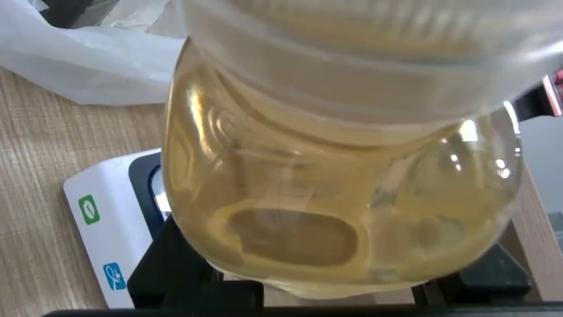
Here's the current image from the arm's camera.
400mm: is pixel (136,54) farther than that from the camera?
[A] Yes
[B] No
[B]
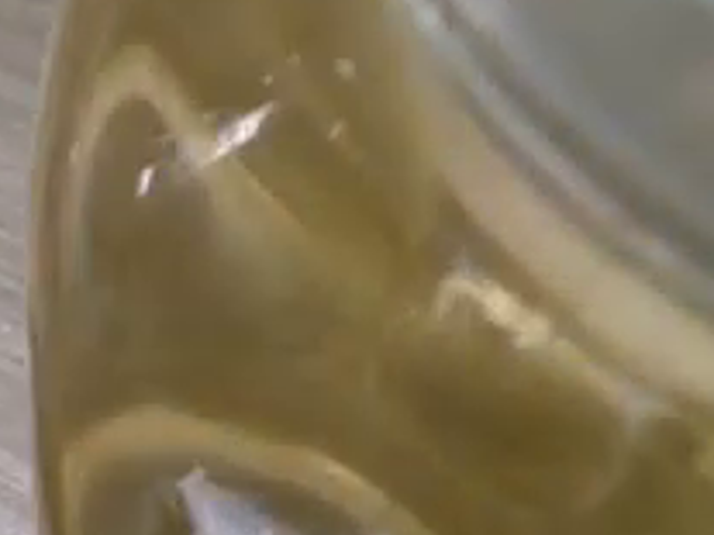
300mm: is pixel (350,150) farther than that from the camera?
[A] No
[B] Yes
[A]
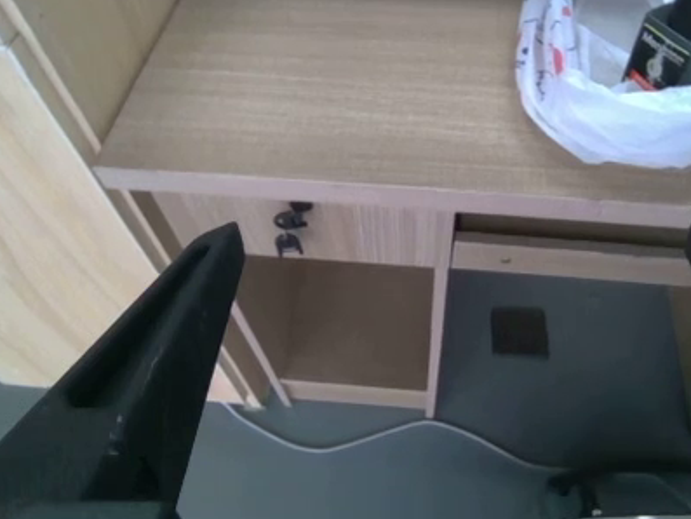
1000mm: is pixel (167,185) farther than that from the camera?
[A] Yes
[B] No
[B]
